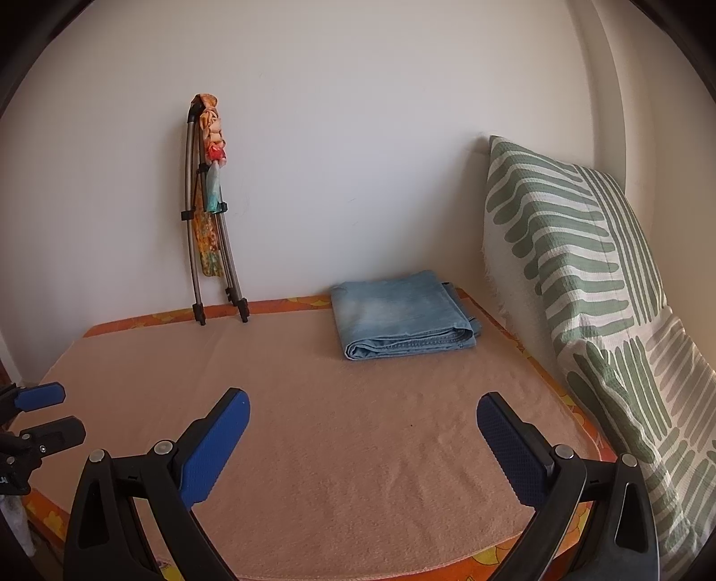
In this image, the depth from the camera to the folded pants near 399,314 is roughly 52cm.
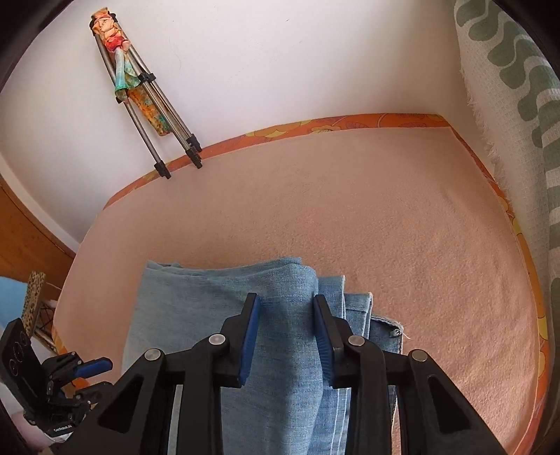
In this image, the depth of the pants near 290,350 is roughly 11cm.
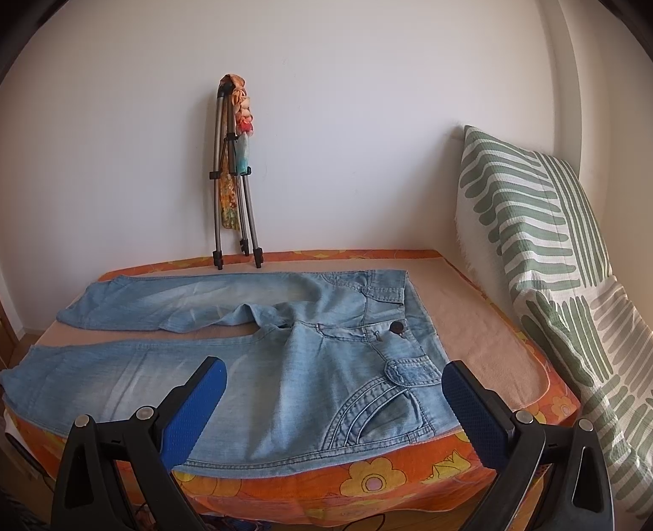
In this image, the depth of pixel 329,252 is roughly 76cm.
